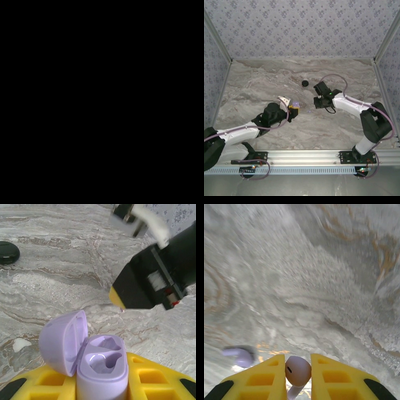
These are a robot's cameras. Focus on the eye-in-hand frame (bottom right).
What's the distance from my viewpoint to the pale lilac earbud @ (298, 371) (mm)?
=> Around 83 millimeters
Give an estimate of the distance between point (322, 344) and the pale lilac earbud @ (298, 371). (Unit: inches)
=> Around 2.6 inches
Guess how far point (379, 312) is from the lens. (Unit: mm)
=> Around 141 millimeters
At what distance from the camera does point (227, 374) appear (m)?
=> Around 0.157 meters
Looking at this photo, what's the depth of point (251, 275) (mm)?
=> Around 151 millimeters
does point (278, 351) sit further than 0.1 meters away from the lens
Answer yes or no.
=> Yes
